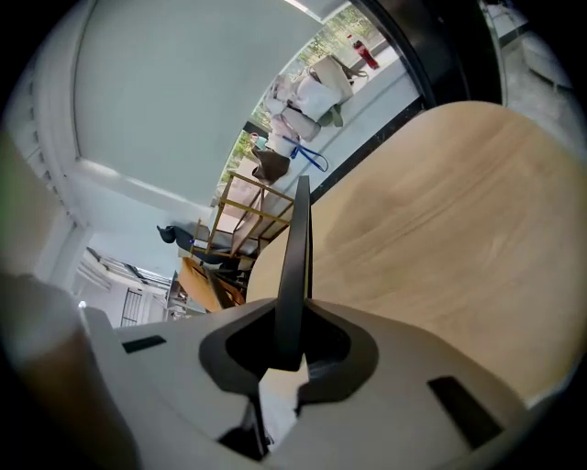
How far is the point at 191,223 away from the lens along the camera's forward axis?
114.2 cm

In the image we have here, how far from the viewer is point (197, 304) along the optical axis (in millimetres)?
1827

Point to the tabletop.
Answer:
(459,238)

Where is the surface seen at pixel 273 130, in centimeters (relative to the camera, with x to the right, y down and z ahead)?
(-12.8, -64.1, 75.1)

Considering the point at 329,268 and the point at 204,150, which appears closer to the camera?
the point at 329,268

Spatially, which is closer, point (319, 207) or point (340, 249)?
point (340, 249)

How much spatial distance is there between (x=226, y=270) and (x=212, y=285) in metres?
0.513

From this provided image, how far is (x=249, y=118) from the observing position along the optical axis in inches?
28.92

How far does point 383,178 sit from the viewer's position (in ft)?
0.795

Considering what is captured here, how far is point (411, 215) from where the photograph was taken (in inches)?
7.26

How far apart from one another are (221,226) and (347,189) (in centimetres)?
123.8

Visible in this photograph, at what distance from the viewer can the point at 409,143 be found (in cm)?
20.6

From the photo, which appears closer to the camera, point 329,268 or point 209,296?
point 329,268

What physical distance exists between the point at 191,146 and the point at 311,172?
36.22 inches

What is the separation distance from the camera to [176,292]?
70.47 inches

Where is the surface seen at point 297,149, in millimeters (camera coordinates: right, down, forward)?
(20, -511, 770)

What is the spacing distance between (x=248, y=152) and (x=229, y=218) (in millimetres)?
587

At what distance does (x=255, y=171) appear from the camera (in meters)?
0.878
